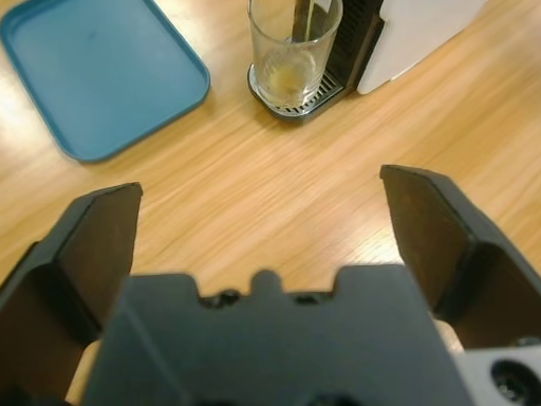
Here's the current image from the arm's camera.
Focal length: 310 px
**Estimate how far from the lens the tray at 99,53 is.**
About 34.9 centimetres from the camera.

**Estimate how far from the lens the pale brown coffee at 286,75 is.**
About 26.9 centimetres from the camera.

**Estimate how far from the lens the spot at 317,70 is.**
About 27.3 centimetres from the camera.

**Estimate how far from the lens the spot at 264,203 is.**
About 30.5 centimetres from the camera.

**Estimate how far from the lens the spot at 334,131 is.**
About 33.2 centimetres from the camera.

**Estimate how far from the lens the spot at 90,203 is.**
About 8.8 centimetres from the camera.

